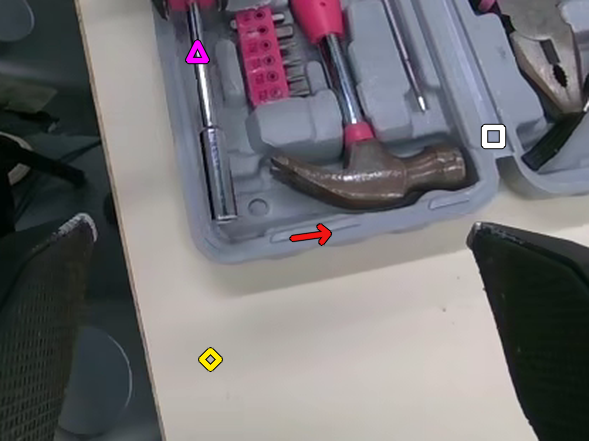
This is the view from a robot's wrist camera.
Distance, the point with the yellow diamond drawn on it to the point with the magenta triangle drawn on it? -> approx. 12.0 centimetres
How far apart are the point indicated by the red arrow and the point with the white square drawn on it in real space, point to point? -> approx. 7.4 centimetres
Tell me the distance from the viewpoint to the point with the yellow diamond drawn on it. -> approx. 21.2 centimetres
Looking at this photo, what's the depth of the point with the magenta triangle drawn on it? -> approx. 21.5 centimetres
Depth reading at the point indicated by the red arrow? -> approx. 20.3 centimetres
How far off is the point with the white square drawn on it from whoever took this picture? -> approx. 21.7 centimetres
